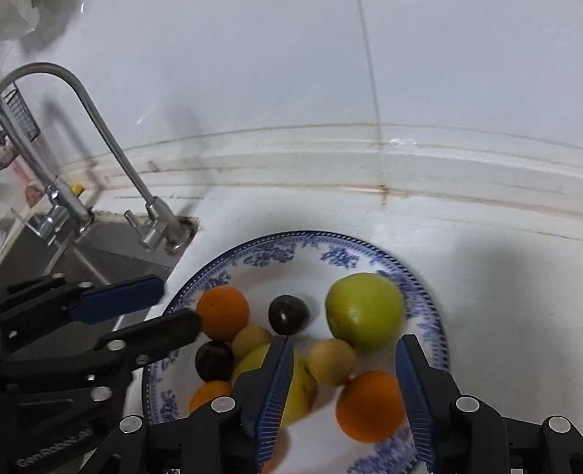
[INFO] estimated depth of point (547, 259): 18.8 cm
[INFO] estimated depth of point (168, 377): 21.3 cm
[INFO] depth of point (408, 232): 24.8 cm
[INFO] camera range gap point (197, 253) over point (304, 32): 9.5 cm
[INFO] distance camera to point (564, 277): 17.3 cm
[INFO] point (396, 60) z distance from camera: 20.3 cm
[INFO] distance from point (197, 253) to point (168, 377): 12.9 cm
